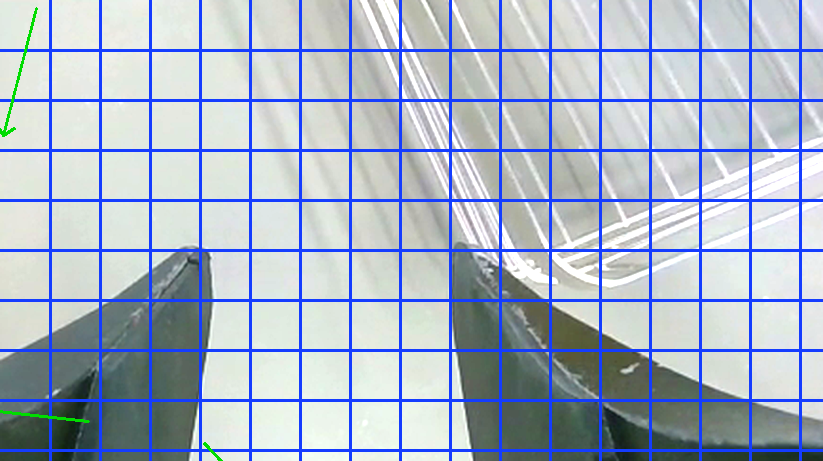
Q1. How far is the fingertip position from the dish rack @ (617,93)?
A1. 27.4 centimetres

